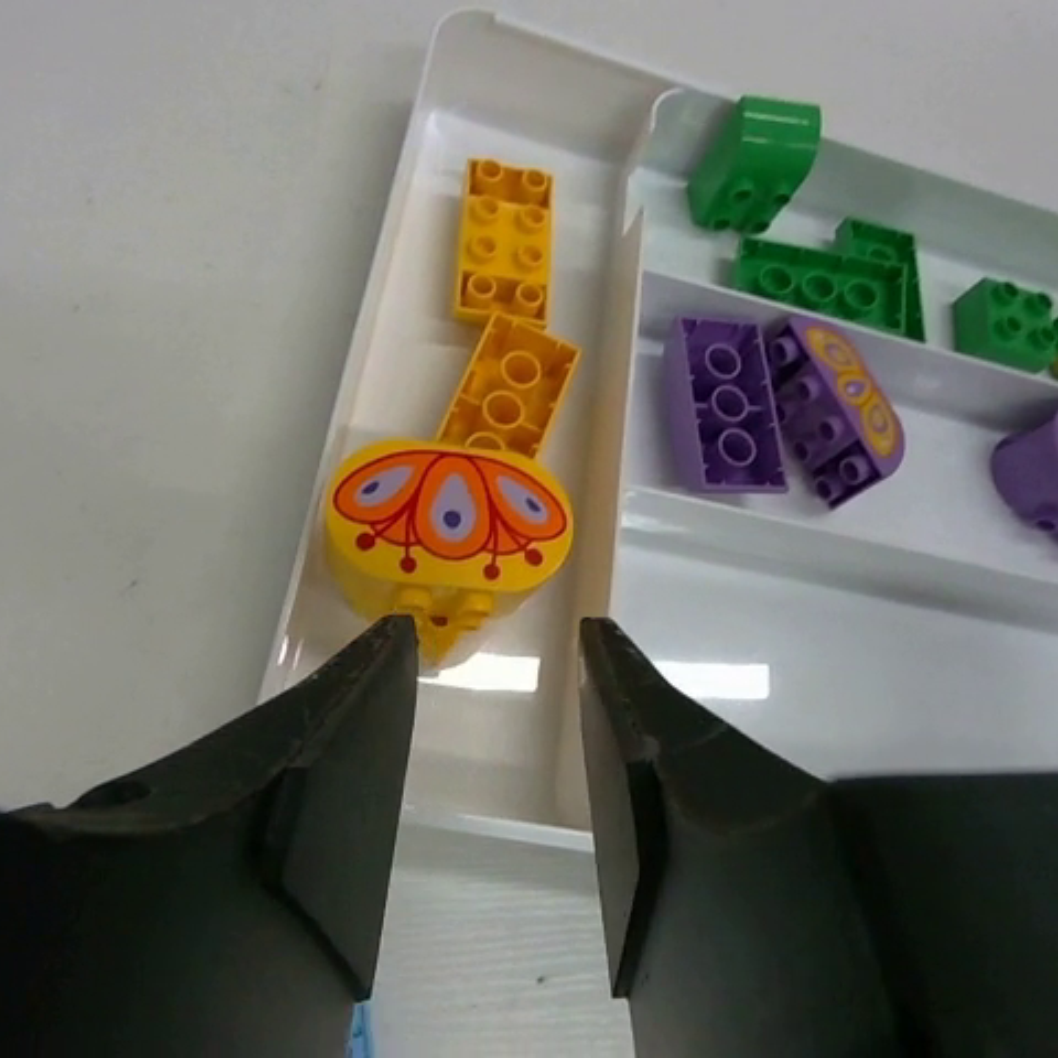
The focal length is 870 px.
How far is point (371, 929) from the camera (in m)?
0.112
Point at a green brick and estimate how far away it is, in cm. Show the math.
Pixel: (761, 159)
Edge pixels: (715, 140), (795, 188)
Apparent size = sqrt((795 - 715)^2 + (188 - 140)^2) = 93 px
Physical size ≈ 3.4 cm
Distance = focal length * physical size / apparent size = 870 * 3.4 / 93 = 31.8 cm
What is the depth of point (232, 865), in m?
0.062
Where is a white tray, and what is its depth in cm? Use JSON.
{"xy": [902, 629], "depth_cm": 30.3}
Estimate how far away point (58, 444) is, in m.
0.255
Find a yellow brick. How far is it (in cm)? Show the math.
Pixel: (505, 208)
Edge pixels: (458, 238), (550, 246)
Apparent size = sqrt((550 - 458)^2 + (246 - 238)^2) = 92 px
Physical size ≈ 3.2 cm
Distance = focal length * physical size / apparent size = 870 * 3.2 / 92 = 30.3 cm
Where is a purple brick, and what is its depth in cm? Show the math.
Pixel: (721, 417)
Edge pixels: (707, 320), (733, 492)
Apparent size = sqrt((733 - 707)^2 + (492 - 320)^2) = 174 px
Physical size ≈ 6.1 cm
Distance = focal length * physical size / apparent size = 870 * 6.1 / 174 = 30.5 cm
